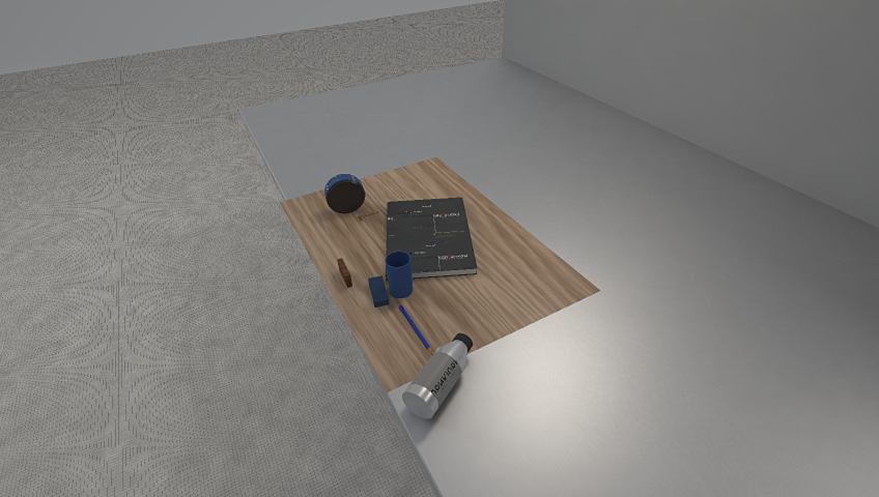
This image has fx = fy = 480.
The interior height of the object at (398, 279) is 6.6 cm.
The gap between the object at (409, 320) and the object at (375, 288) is 1.9 cm.
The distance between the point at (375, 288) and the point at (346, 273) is 6.0 cm.
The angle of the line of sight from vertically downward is 52°.
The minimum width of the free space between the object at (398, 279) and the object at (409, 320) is 2.2 cm.
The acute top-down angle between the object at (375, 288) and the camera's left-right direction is 74°.
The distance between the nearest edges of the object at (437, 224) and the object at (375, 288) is 0.7 cm.
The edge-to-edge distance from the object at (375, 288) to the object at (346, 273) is 2.9 cm.
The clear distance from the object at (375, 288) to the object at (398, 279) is 0.6 cm.
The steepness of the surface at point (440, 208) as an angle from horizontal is 0°.
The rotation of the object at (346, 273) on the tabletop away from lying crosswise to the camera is 65°.
